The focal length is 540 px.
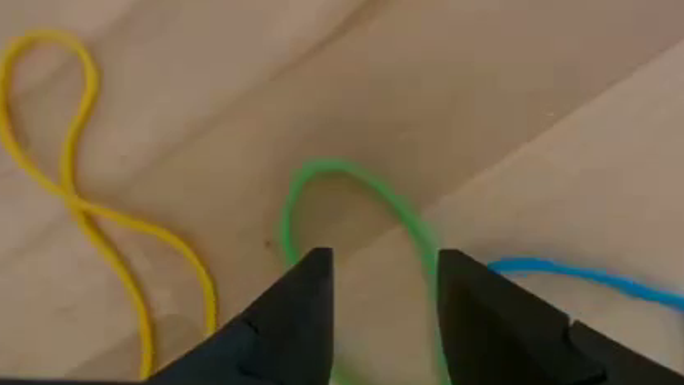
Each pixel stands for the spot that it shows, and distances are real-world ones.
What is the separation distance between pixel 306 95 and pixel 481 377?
7.6 centimetres

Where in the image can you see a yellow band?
(76, 197)

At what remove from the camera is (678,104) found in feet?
0.434

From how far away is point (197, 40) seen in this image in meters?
0.127

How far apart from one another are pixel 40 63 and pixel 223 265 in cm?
6.7

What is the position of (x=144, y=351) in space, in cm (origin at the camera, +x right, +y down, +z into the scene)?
(-5.1, 4.0, 13.5)

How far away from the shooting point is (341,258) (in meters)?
0.134

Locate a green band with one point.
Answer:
(349,174)

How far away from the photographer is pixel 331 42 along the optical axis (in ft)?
0.420

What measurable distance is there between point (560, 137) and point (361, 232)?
5.4cm

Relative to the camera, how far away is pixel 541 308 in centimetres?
7.9

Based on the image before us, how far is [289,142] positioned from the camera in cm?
13.1

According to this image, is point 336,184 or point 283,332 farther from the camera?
point 336,184

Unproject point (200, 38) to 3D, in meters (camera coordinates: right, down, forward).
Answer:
(-0.034, -0.037, 0.127)

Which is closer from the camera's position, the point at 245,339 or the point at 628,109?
the point at 245,339

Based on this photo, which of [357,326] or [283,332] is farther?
[357,326]

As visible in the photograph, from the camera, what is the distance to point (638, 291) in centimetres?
13.7

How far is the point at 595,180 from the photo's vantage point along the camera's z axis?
0.440 ft

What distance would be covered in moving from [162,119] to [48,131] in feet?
0.094
